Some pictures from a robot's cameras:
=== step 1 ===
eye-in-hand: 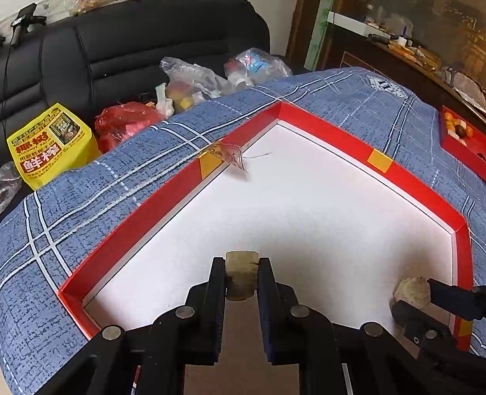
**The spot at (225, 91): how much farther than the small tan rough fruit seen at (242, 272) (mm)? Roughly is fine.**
650 millimetres.

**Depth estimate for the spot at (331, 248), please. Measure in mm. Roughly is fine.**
165 millimetres.

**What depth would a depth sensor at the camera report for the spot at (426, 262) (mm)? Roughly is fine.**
169 millimetres.

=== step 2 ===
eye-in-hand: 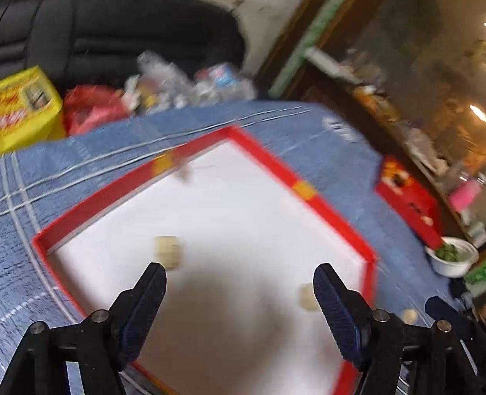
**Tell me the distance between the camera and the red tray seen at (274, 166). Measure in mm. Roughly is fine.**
302 millimetres.

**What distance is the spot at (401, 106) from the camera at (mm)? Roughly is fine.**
909 millimetres.

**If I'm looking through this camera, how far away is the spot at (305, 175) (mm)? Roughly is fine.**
364 millimetres.

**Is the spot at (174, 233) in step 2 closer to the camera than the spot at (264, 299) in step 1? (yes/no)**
No.

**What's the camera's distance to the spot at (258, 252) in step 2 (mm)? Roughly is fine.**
223 millimetres.

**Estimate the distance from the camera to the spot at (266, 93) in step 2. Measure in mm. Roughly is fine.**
1352 millimetres.

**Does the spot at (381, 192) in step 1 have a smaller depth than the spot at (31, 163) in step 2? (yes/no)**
No.

